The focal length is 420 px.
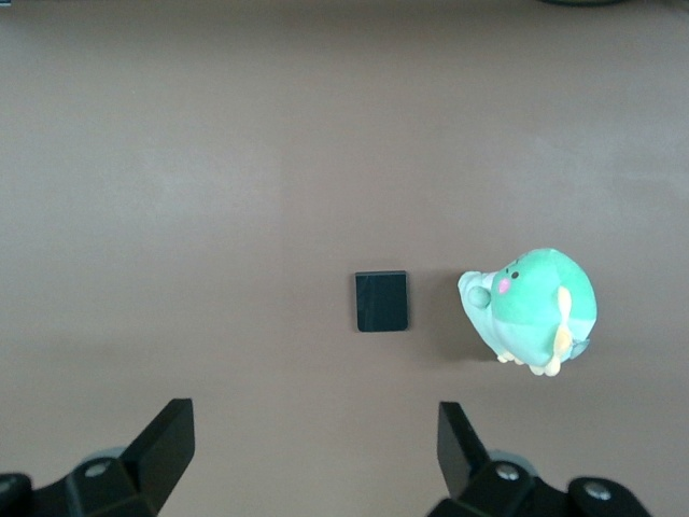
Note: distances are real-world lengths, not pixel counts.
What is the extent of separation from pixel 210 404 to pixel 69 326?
0.789 feet

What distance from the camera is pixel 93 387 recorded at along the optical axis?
620mm

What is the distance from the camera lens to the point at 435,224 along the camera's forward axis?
592mm

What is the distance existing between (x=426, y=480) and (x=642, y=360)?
0.356 metres

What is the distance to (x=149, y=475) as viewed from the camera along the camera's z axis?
118mm

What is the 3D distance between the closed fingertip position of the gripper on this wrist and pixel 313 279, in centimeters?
44.1

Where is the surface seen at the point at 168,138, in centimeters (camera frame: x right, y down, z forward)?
(-25.8, -17.6, 59.8)

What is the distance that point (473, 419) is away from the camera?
0.603 meters

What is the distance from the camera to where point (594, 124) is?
57.7 centimetres

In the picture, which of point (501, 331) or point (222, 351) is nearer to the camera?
point (501, 331)

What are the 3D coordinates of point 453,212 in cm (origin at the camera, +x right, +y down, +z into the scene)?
(15.1, -6.7, 59.0)

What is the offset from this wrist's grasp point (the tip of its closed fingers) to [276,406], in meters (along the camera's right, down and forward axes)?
(-0.094, 0.156, 0.449)

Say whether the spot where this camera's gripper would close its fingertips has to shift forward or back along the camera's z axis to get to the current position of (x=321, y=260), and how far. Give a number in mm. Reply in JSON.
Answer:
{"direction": "forward", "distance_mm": 436}

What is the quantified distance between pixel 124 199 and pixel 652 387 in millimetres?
811

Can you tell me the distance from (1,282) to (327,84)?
1.851 feet

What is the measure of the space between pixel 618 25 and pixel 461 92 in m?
0.232

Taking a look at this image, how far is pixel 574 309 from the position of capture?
0.408 m

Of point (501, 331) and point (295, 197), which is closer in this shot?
point (501, 331)

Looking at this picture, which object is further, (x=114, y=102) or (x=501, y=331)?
(x=114, y=102)

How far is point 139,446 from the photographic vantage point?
117 mm

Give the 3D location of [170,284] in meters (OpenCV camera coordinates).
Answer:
(-0.259, 0.036, 0.609)

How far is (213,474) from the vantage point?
0.621 meters

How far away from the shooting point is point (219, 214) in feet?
1.973

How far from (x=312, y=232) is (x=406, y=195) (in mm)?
143

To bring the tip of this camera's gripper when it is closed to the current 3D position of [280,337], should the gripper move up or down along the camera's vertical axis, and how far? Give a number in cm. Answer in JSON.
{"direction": "down", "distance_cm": 5.3}
